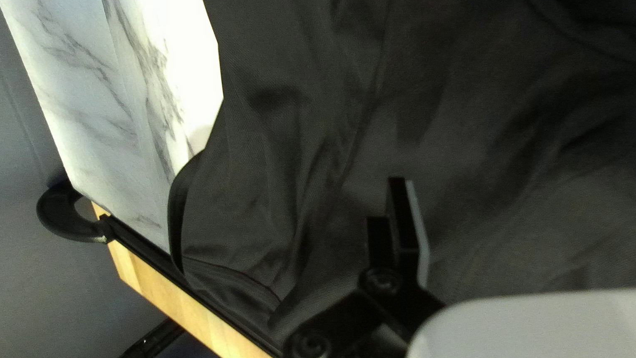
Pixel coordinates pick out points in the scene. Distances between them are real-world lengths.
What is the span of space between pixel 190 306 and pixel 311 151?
364 mm

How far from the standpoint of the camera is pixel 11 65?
1.486 feet

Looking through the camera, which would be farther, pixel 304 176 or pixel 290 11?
pixel 304 176

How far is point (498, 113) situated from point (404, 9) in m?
0.05

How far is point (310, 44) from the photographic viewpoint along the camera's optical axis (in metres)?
0.20

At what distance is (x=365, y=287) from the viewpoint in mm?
99

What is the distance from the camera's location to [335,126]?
0.21 metres

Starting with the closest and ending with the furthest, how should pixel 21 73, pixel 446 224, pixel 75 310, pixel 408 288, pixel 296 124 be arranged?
pixel 408 288
pixel 446 224
pixel 296 124
pixel 21 73
pixel 75 310

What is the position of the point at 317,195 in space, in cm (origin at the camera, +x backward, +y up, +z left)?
(-23.7, -0.9, 0.0)

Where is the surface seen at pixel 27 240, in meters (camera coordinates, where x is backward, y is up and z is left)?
(-0.548, -0.072, 0.337)

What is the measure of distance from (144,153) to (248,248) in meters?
0.14

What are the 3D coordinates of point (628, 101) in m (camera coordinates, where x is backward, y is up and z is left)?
(-0.135, 0.024, -0.096)

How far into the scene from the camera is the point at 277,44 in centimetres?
21.1

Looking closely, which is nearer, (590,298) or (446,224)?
(590,298)

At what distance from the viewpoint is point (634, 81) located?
13.4 cm

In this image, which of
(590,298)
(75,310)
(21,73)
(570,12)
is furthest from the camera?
(75,310)

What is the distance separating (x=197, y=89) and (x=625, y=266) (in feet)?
0.81

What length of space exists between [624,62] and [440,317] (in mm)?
111

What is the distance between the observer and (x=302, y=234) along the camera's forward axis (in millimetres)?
250

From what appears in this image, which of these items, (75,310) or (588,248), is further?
(75,310)

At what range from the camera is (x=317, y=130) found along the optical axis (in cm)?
22.1

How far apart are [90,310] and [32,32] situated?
42.6 centimetres

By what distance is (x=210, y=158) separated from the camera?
0.900ft
